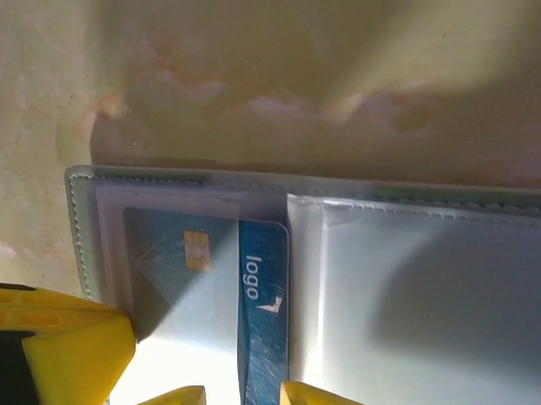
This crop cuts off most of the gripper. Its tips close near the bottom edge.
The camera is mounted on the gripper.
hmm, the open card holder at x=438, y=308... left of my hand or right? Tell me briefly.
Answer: For the open card holder at x=438, y=308, it's right.
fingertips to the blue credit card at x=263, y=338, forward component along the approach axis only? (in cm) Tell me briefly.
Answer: Estimated 1.5 cm.
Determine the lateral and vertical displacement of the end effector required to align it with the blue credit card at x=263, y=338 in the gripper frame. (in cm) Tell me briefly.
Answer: Approximately 0.5 cm right and 0.7 cm up.
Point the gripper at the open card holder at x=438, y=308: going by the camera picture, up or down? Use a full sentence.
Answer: Head up to aim at the open card holder at x=438, y=308.
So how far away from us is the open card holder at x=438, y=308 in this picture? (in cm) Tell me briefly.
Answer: It's 8.3 cm away.
